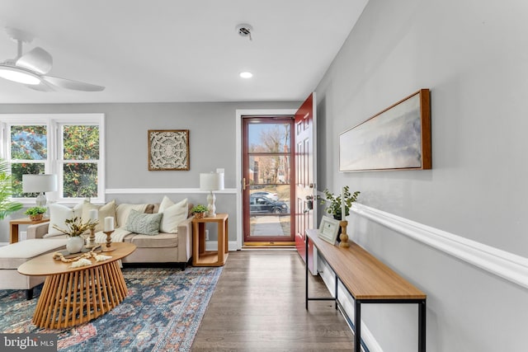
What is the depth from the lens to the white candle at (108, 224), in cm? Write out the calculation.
Opposite edges: (109, 216), (109, 232)
Physical size across the line of sight ≈ 15.3 cm
Size in pixels = 232 - 216 = 16 px
Focal length ≈ 250 px
Depth = focal length · physical size / size in pixels = 250 · 15.3 / 16 = 239.1 cm
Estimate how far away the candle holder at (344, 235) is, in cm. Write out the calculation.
Opposite edges: (344, 220), (344, 248)
Physical size across the line of sight ≈ 19.8 cm
Size in pixels = 248 - 220 = 28 px
Depth = focal length · physical size / size in pixels = 250 · 19.8 / 28 = 176.8 cm
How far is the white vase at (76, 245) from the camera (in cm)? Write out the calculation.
Opposite edges: (66, 244), (84, 244)
Physical size across the line of sight ≈ 17.4 cm
Size in pixels = 84 - 66 = 18 px
Depth = focal length · physical size / size in pixels = 250 · 17.4 / 18 = 241.7 cm
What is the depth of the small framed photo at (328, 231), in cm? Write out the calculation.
Opposite edges: (332, 217), (325, 241)
Physical size across the line of sight ≈ 18.8 cm
Size in pixels = √((332 - 325)² + (241 - 217)²) = 25 px
Depth = focal length · physical size / size in pixels = 250 · 18.8 / 25 = 188.0 cm
